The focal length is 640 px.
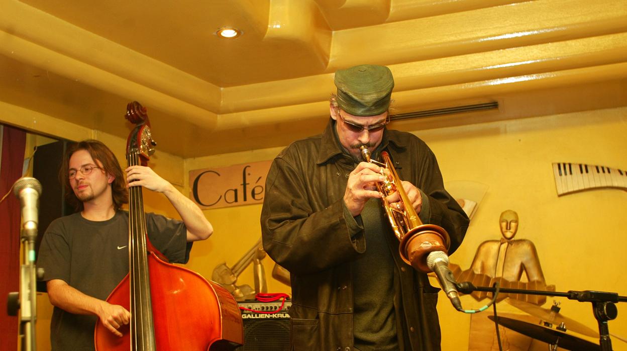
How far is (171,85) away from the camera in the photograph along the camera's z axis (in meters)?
4.22

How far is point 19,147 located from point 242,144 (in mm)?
1765

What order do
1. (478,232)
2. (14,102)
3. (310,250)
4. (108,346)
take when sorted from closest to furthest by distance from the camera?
(310,250), (108,346), (14,102), (478,232)

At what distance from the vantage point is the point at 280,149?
543cm

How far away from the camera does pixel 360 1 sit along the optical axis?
4.12 metres

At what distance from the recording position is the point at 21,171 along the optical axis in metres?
4.16

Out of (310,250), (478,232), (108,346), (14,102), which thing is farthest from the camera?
(478,232)

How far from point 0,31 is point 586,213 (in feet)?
13.0

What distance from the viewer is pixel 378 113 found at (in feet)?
7.50

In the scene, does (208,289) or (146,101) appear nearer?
(208,289)

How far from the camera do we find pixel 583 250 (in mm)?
4590

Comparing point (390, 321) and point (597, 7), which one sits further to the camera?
point (597, 7)

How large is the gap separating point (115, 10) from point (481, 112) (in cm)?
264

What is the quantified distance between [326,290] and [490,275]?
286cm

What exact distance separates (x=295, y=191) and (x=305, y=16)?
76.6 inches

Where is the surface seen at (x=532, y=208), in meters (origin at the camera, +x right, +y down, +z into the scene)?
(1.63, 0.25, 4.75)

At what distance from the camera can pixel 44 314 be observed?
4.14 meters

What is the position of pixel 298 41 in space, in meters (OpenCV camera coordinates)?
(-0.09, -0.82, 3.94)

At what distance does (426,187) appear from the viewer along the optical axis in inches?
93.4

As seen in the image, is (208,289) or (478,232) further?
(478,232)

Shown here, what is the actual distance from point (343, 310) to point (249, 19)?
2.08 metres

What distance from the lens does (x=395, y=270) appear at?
2.17 m

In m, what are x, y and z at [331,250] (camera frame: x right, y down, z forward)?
(0.06, 0.24, 2.04)
